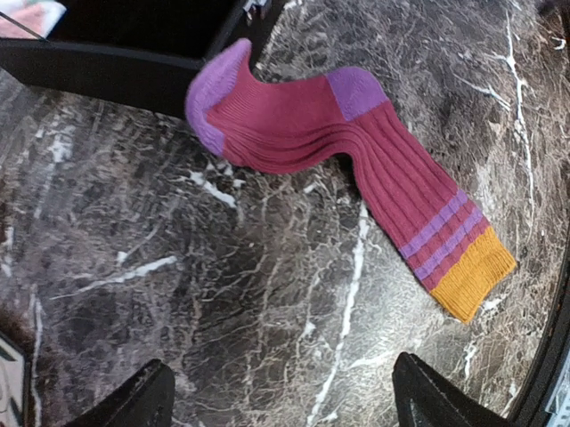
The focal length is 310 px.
**Question:** I need to point straight at the maroon sock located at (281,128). How much left/right, how much up/down?
**Answer:** For a straight-on approach to the maroon sock, shift the end effector 0 mm to the left and 58 mm up.

**Question:** How far forward along the tool axis does the maroon sock sit relative to the gripper's fingertips?
**Answer:** The gripper's remaining advance to be level with the maroon sock is 149 mm.

